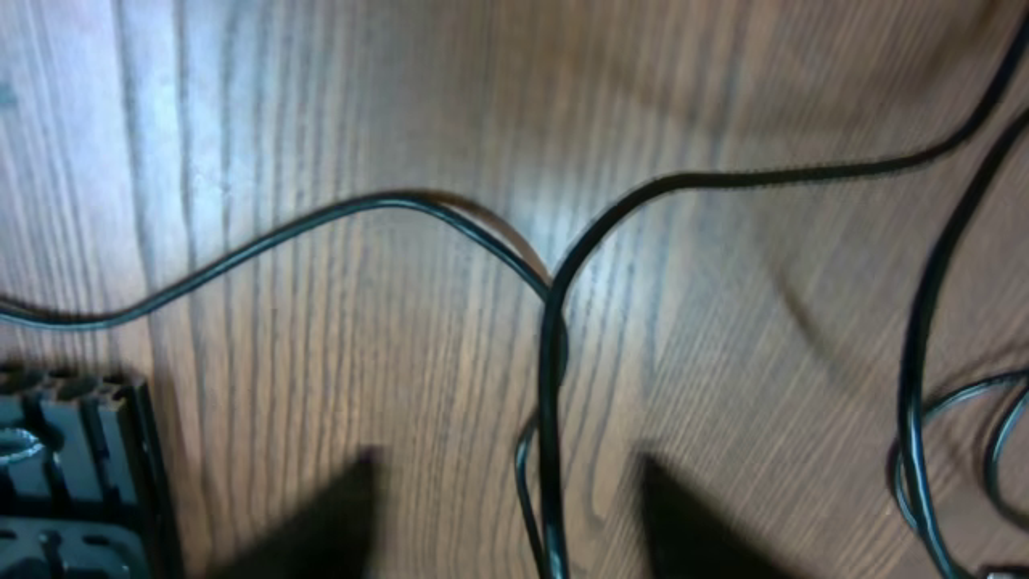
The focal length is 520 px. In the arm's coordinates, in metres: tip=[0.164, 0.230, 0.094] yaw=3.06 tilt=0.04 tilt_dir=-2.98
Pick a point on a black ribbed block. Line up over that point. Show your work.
Black ribbed block: pixel (73, 481)
Going straight down, the gripper lands at: (502, 259)
Offset right in the image ≈ -0.173 m
Offset up in the image ≈ -0.088 m
Image right, in the arm's axes = (cos(yaw), sin(yaw)) = (cos(3.06), sin(3.06)) = (-0.997, 0.082)
Image up, in the arm's axes = (-sin(yaw), cos(yaw)) = (-0.082, -0.997)
Move = offset right × image right + offset up × image up = -0.173 × (-0.997, 0.082) + (-0.088) × (-0.082, -0.997) = (0.180, 0.074) m
New position = tip + move = (0.164, 0.230) + (0.180, 0.074) = (0.344, 0.304) m
Length of the move = √(0.180² + 0.074²) = 0.195 m
Lined up already (within 0.02 m)? 0.195 ≥ 0.02, so no
